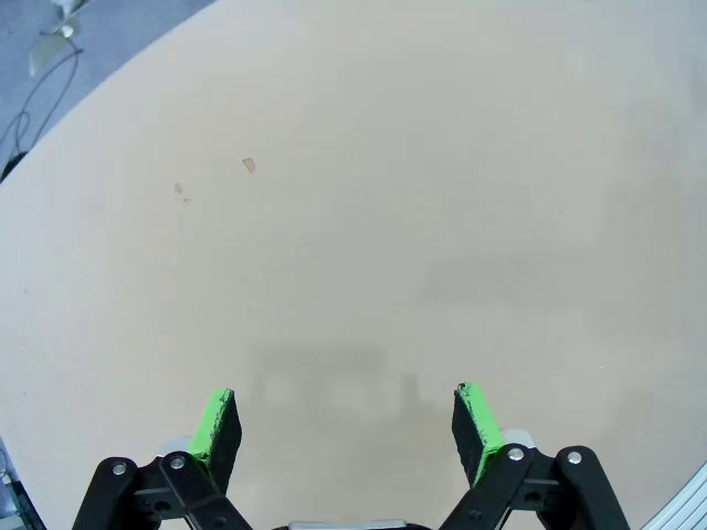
Question: I'd like the distance from the camera to the point at (336, 31).
1: 25 in
2: 53 in
3: 114 in
4: 11 in
Answer: 4

Question: Checking: how far is the point at (207, 65) from my camera right now?
1: 12 in
2: 20 in
3: 33 in
4: 7 in
Answer: 1

Question: Between the point at (368, 39) and the point at (207, 65), how far is it?
1: 3 in
2: 5 in
3: 14 in
4: 9 in
Answer: 2

Question: Could you tell me how far apart the point at (339, 361) and the point at (336, 31) really are?
1: 10 in
2: 5 in
Answer: 1

Question: Compared with the point at (658, 394), is the point at (368, 39) closer to the camera?
1: No
2: Yes
Answer: 1

Question: What's the z-distance of the point at (644, 433) from the camera?
1: 9 in
2: 4 in
Answer: 1

